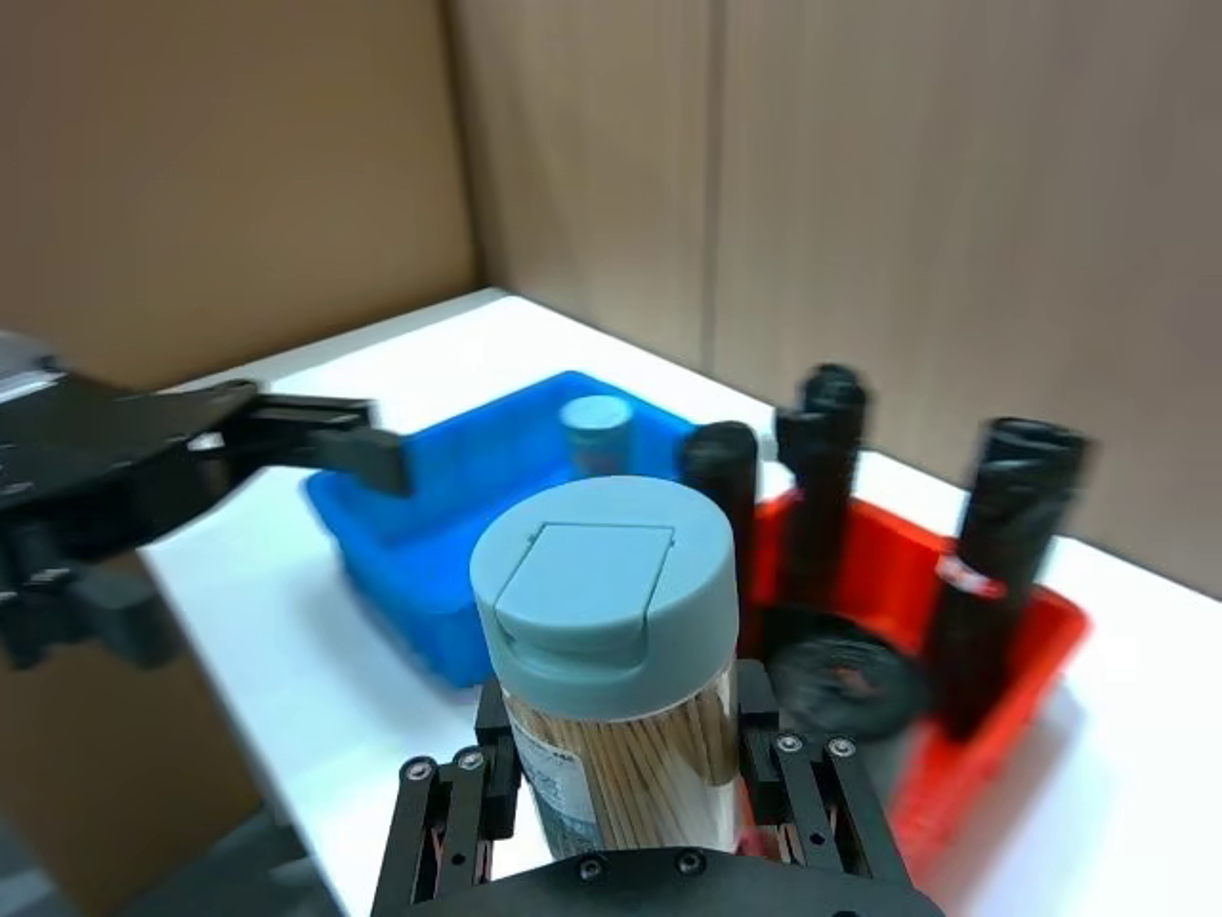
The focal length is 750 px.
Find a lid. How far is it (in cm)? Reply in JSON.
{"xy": [604, 574], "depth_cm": 11.9}
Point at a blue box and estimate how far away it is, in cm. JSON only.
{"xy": [499, 453], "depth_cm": 58.2}
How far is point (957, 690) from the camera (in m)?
0.38
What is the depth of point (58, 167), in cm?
63.7
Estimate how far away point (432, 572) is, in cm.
52.1
